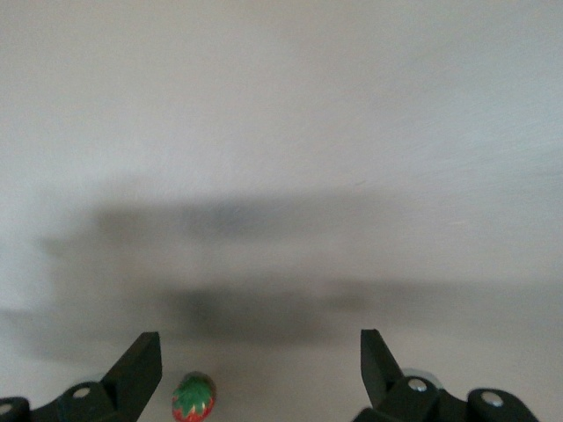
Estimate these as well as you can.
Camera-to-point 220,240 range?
Seen from the camera, point 220,240 lies at a depth of 23.9 centimetres.
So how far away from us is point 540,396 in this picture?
Measured from the camera, point 540,396 is 19.6 centimetres away.
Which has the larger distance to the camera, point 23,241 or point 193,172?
In terms of distance to the camera, between point 23,241 and point 193,172 the larger belongs to point 23,241.
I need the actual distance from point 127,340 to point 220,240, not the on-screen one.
distance from point 127,340 to point 220,240 is roughly 11.6 centimetres
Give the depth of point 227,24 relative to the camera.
Judging by eye, point 227,24 is 22.1 centimetres from the camera.
